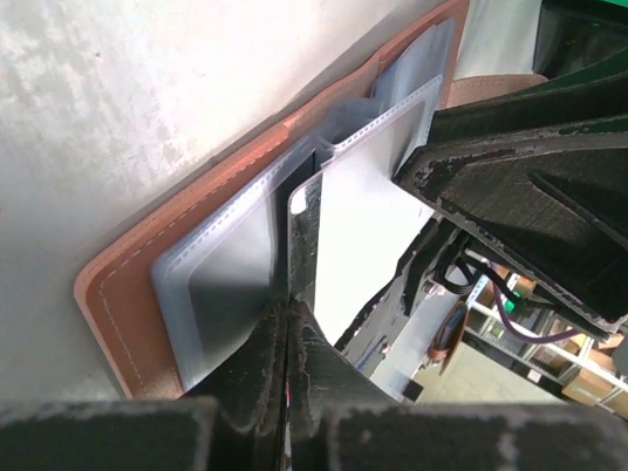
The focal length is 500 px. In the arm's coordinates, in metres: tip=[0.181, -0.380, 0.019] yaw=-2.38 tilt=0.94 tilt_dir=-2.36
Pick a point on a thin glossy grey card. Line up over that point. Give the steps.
Thin glossy grey card: at (304, 238)
Going straight down, the gripper lands at: (263, 294)
Error right in the picture ≈ 0.012 m
Error up in the picture ≈ 0.018 m
Picture right, in the arm's axes = (cos(yaw), sin(yaw)) = (cos(-2.38), sin(-2.38)) = (-0.724, -0.690)
Picture up, in the arm's axes = (-sin(yaw), cos(yaw)) = (0.690, -0.724)
Move = error right × picture right + error up × picture up = 0.012 × (-0.724, -0.690) + 0.018 × (0.690, -0.724) = (0.004, -0.021) m
Target = tip + move = (0.181, -0.380) + (0.004, -0.021) = (0.185, -0.401) m
Length of the move = √(0.004² + (-0.021)²) = 0.021 m
Lined up already (within 0.02 m)? 0.021 ≥ 0.02, so no
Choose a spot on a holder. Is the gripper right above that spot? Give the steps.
Holder: at (134, 307)
Going straight down, the gripper lands at: (263, 294)
Error right in the picture ≈ -0.040 m
Error up in the picture ≈ 0.041 m, ignoring height (the point only appears below the landing spot because of the viewpoint)
Picture right, in the arm's axes = (cos(yaw), sin(yaw)) = (cos(-2.38), sin(-2.38)) = (-0.724, -0.690)
Picture up, in the arm's axes = (-sin(yaw), cos(yaw)) = (0.690, -0.724)
Move = error right × picture right + error up × picture up = -0.040 × (-0.724, -0.690) + 0.041 × (0.690, -0.724) = (0.057, -0.002) m
Target = tip + move = (0.181, -0.380) + (0.057, -0.002) = (0.238, -0.382) m
Length of the move = √(0.057² + (-0.002)²) = 0.057 m
Lined up (within 0.02 m)? 0.057 ≥ 0.02, so no
